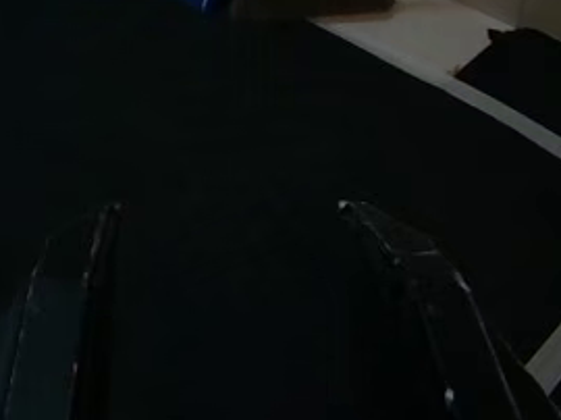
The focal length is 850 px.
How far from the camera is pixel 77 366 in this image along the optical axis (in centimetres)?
7.6

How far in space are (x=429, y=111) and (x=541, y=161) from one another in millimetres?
147

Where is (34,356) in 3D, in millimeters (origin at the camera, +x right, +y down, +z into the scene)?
(-22, 13, 75)

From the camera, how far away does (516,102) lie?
1.083 meters

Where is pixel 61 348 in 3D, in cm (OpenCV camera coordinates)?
(-2.0, 1.3, 7.8)

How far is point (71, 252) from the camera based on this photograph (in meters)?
0.093

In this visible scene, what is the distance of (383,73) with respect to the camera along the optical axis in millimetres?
1127

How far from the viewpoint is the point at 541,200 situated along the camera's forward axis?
993mm

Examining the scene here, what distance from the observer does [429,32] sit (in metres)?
1.179

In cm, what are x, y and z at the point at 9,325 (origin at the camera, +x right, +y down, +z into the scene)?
(-2.6, 1.1, 8.1)

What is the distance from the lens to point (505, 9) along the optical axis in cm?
117.0

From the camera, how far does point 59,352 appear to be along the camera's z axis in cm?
7.7

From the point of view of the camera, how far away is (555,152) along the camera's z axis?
3.383ft
